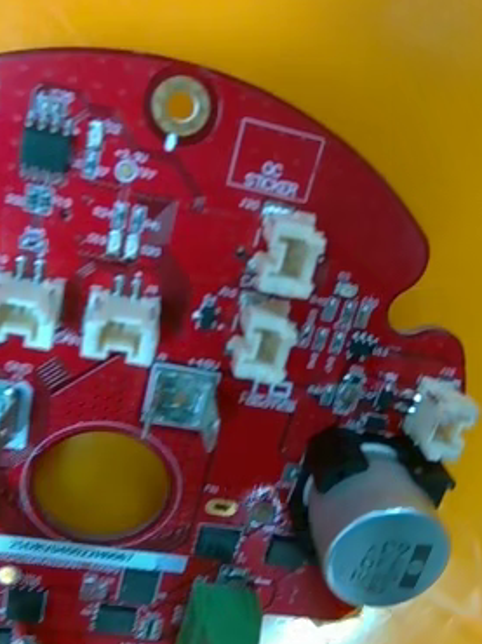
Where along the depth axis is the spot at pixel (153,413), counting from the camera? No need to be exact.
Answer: about 3 in
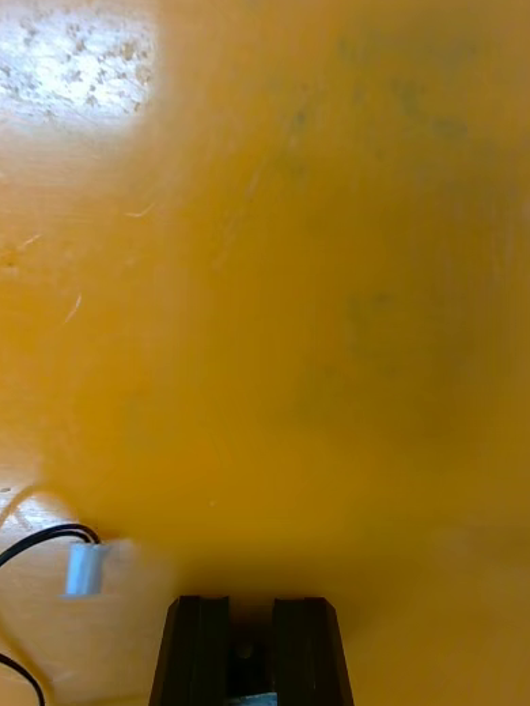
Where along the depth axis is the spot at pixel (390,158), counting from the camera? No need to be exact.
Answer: about 3 in
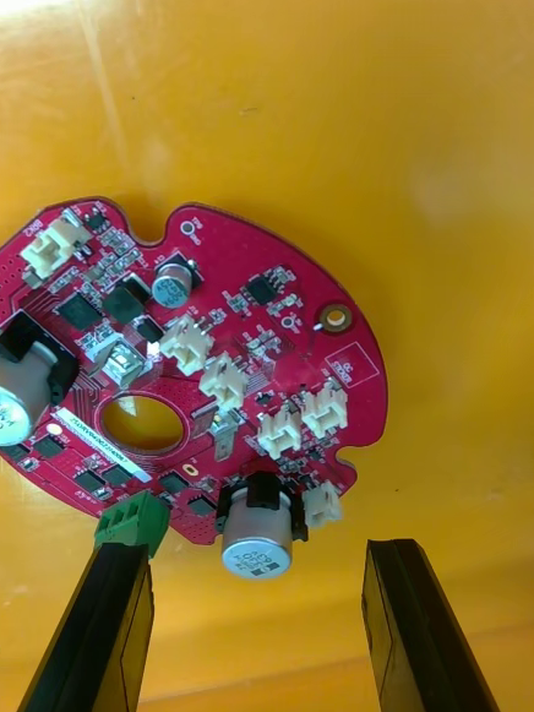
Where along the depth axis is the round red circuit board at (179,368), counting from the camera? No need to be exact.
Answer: about 3 in
